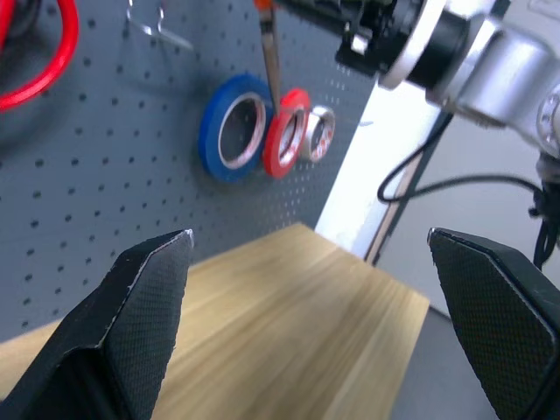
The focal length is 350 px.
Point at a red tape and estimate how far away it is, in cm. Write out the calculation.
Pixel: (278, 161)
Edge pixels: (276, 178), (296, 88)
Size in the image = sqrt((296 - 276)^2 + (178 - 88)^2) = 92 px
Actual size ≈ 12.2 cm
Depth = focal length * actual size / size in the image = 350 * 12.2 / 92 = 46.4 cm
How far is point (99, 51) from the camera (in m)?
0.22
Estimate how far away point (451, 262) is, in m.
0.09
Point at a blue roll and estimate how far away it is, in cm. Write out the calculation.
Pixel: (243, 87)
Edge pixels: (220, 179), (248, 75)
Size in the image = sqrt((248 - 220)^2 + (179 - 75)^2) = 108 px
Actual size ≈ 11.2 cm
Depth = focal length * actual size / size in the image = 350 * 11.2 / 108 = 36.3 cm
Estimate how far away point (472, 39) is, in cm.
17.9
